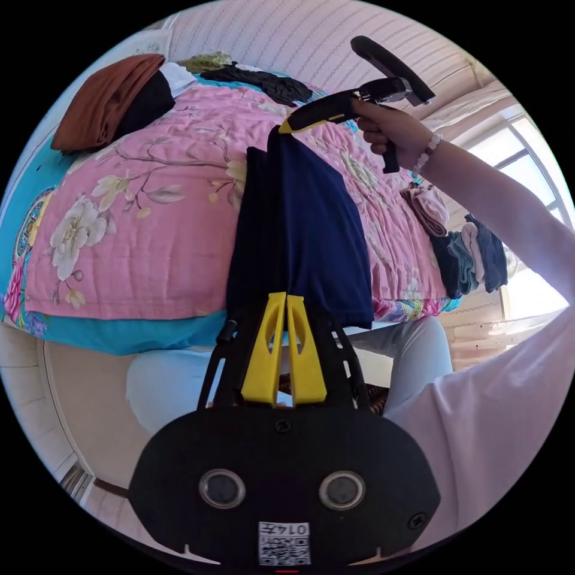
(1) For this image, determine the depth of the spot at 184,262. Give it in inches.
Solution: 7.2 in
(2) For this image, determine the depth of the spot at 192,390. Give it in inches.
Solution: 7.5 in
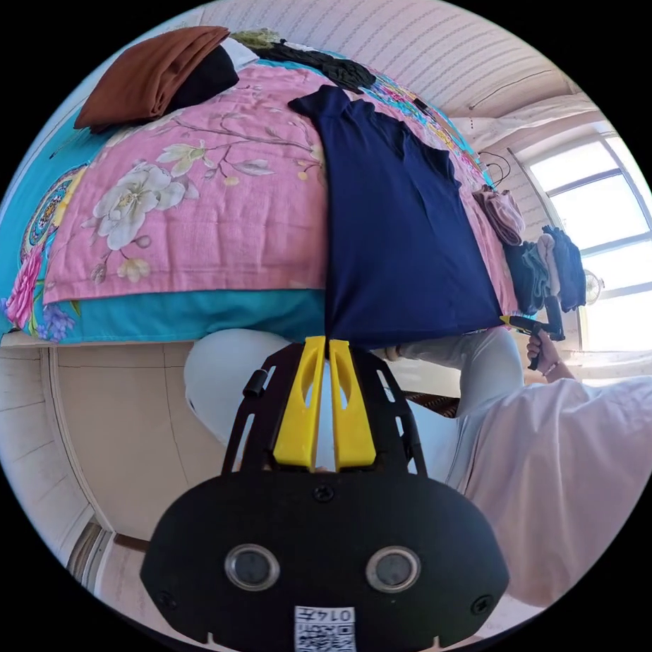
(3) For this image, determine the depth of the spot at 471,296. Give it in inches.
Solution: 14.8 in
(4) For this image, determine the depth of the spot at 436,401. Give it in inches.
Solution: 19.2 in
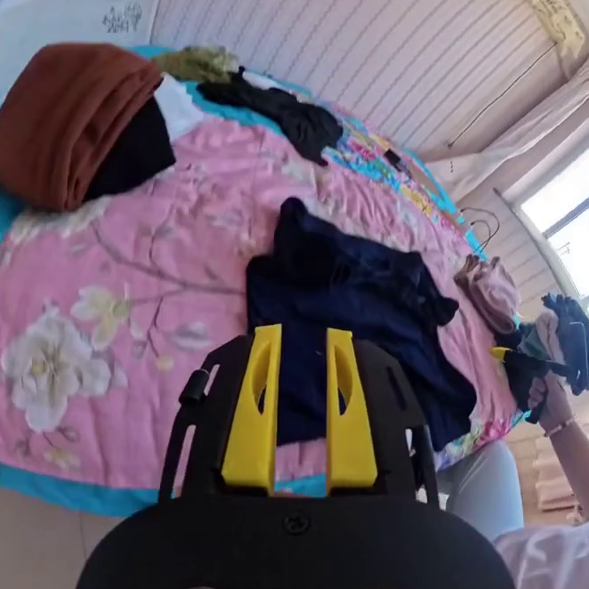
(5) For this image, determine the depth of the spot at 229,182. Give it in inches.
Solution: 17.8 in
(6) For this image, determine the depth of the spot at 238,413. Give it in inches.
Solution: 2.9 in
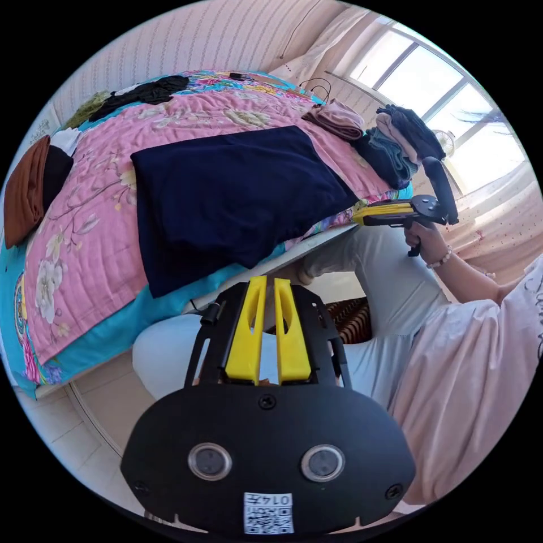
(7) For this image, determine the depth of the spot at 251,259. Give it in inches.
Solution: 10.6 in
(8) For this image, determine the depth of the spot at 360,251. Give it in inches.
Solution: 17.6 in
